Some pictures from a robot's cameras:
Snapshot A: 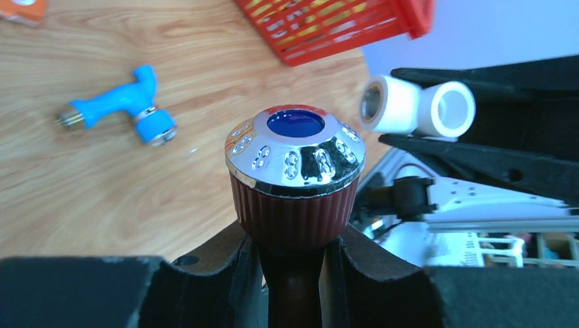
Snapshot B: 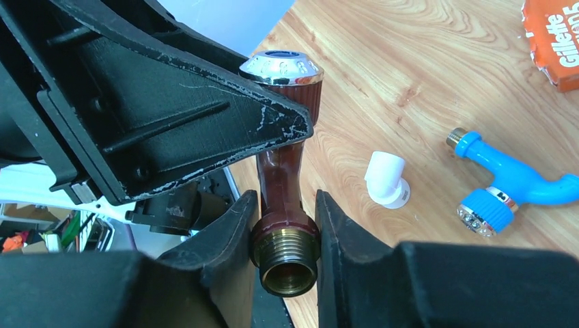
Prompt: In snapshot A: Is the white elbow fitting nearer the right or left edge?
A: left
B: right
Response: B

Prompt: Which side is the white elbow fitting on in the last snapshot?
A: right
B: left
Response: A

